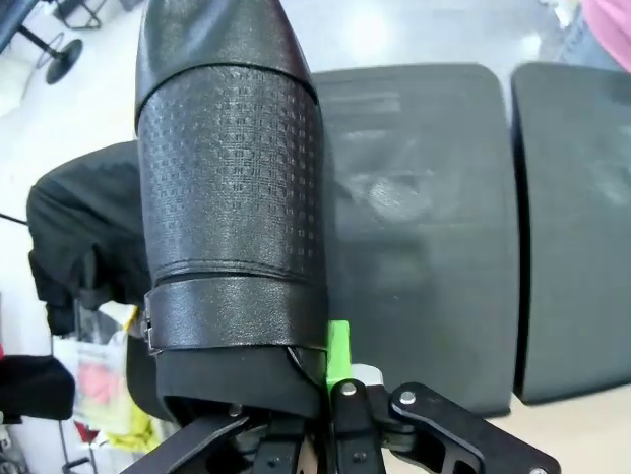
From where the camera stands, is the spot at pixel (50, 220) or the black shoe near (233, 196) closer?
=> The black shoe near (233, 196).
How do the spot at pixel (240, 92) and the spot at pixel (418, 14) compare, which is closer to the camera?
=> Going with the spot at pixel (240, 92).
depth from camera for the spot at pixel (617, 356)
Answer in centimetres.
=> Estimated at 20.7 centimeters.
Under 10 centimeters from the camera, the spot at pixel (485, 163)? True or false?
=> False
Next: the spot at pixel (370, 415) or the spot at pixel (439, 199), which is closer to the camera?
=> The spot at pixel (370, 415) is closest.
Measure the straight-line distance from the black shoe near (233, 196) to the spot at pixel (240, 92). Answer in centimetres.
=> Just about 3.4 centimeters.
